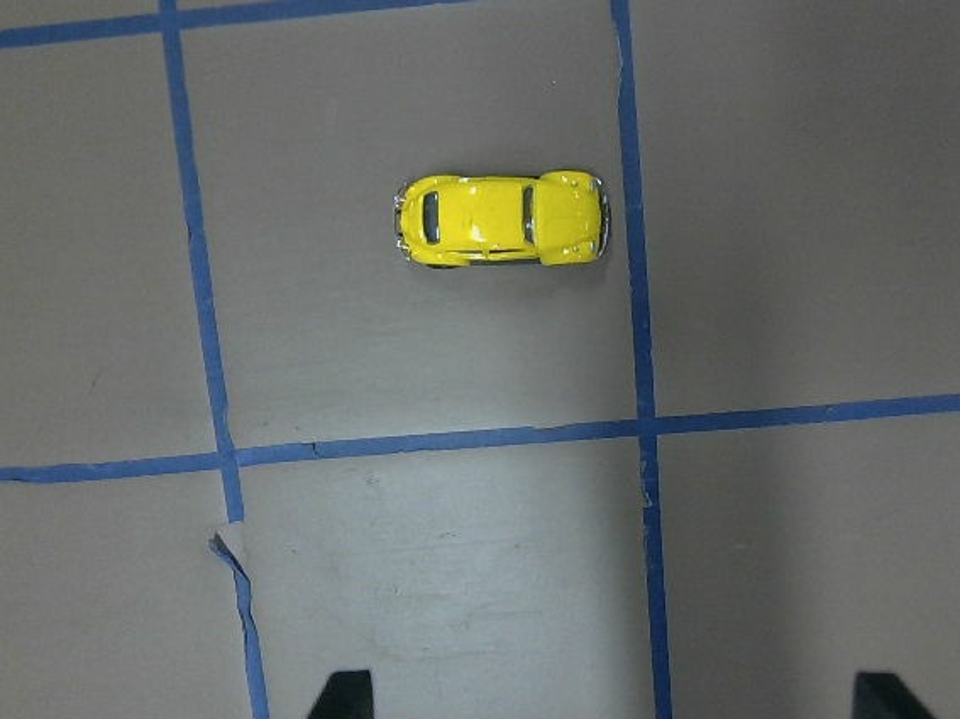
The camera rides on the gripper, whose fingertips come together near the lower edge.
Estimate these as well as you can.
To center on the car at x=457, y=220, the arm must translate left.
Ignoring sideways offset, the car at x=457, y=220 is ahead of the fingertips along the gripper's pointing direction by 0.254 meters.
